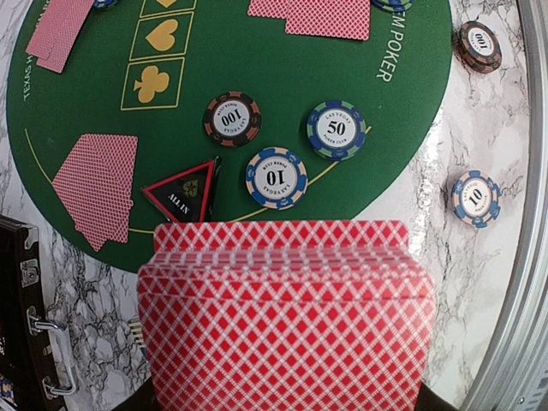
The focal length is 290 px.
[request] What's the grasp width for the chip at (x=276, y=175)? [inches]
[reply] 1.6 inches
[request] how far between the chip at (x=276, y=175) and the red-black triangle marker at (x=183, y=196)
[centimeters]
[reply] 6.8 centimeters
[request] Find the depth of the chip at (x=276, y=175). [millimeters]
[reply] 187 millimeters
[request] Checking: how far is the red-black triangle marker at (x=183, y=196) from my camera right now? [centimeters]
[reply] 19.7 centimeters
